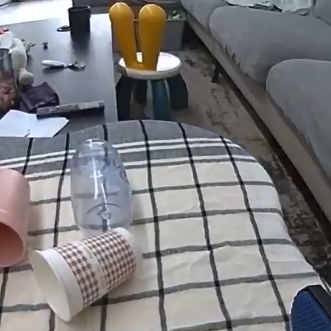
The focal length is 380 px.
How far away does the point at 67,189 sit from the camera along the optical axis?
51.0 cm

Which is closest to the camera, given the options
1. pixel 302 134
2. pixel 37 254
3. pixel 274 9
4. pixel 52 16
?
pixel 37 254

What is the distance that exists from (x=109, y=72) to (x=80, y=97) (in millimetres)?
193

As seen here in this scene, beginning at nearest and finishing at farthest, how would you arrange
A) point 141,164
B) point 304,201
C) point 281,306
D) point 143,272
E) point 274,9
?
point 281,306, point 143,272, point 141,164, point 304,201, point 274,9

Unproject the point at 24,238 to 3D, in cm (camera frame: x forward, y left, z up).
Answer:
(38.7, 15.1, -7.8)

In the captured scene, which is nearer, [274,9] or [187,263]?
[187,263]

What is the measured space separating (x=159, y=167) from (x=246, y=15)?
1.279m

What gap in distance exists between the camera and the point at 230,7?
172.3cm

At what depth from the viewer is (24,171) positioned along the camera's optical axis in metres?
0.542

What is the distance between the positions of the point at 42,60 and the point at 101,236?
987mm

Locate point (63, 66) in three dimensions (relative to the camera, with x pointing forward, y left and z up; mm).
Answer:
(1134, 312, 309)

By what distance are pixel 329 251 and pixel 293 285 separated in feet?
2.507

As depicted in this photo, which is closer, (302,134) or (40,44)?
(302,134)

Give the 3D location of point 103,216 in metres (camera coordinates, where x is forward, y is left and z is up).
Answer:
(0.418, 0.068, -0.056)

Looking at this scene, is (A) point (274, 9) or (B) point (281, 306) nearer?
(B) point (281, 306)

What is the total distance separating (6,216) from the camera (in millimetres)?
373

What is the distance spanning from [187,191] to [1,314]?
0.927 feet

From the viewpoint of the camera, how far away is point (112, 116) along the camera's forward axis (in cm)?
86.2

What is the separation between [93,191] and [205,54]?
208.6 centimetres

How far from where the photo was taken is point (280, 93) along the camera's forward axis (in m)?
1.146

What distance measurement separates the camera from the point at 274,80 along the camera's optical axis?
3.879 ft

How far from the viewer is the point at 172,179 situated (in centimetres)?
53.3

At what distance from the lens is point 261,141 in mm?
1544
